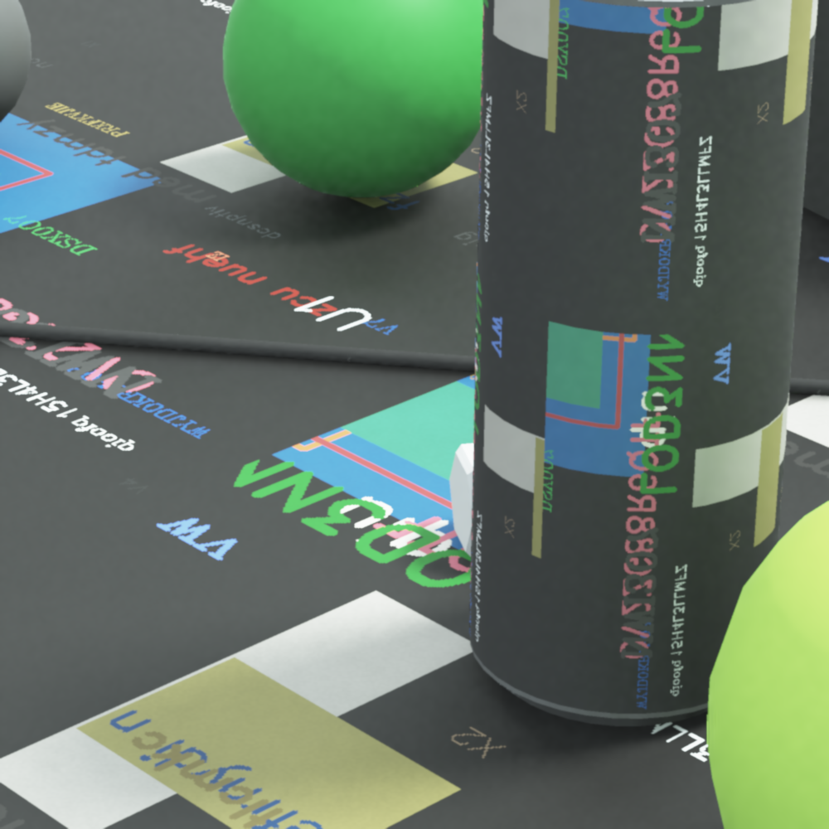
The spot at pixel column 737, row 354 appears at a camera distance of 475 millimetres.
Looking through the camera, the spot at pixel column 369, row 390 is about 625 millimetres away.
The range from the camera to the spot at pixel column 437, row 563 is 557 millimetres.
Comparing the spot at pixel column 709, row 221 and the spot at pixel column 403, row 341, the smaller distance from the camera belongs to the spot at pixel column 709, row 221.
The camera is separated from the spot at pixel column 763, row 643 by 416 millimetres.
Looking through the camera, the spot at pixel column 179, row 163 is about 743 millimetres away.
